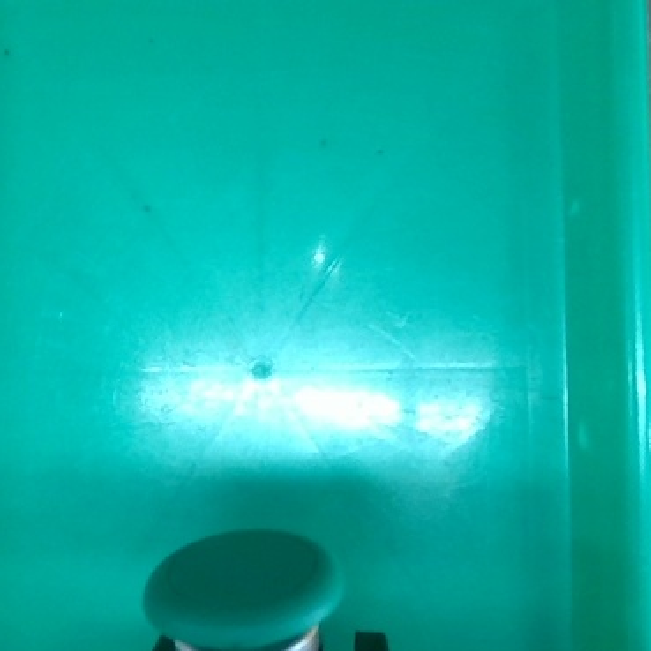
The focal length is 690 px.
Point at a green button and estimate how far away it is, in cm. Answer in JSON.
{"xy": [249, 591], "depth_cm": 13.4}
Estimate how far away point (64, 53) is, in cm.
23.7
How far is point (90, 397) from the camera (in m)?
0.23
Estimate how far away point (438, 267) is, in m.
0.24
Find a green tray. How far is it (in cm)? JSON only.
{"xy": [300, 265], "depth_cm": 23.7}
